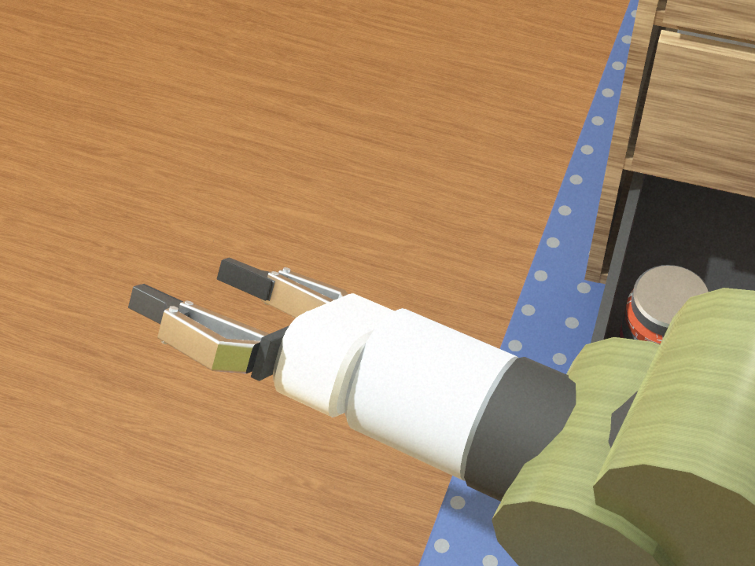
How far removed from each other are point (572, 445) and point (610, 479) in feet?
0.168

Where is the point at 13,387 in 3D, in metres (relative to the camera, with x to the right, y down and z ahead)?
(-0.563, 0.161, 2.078)

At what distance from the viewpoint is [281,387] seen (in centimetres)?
70.2

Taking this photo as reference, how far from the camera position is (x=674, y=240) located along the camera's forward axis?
111.9cm

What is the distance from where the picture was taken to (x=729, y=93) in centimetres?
88.9

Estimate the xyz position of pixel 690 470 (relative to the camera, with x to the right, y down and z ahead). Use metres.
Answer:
(0.131, 0.078, 0.560)

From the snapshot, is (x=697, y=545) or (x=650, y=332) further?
(x=650, y=332)

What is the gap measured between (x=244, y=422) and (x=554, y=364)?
3.406ft

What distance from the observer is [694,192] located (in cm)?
114.9

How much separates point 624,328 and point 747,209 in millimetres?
221

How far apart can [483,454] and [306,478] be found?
1337 mm

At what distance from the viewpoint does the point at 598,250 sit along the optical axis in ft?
3.540

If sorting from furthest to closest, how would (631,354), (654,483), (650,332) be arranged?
(650,332)
(631,354)
(654,483)

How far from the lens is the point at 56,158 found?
234.9 cm

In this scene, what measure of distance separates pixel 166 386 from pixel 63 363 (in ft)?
0.561

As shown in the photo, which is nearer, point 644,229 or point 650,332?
point 650,332

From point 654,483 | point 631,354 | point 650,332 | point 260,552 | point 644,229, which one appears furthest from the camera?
point 260,552

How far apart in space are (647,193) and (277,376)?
547 mm

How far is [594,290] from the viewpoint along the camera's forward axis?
110.9cm

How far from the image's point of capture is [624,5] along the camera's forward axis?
255.6 cm

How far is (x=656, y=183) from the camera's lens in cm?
115.5

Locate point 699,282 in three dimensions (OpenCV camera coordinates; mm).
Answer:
(232, 0, 968)
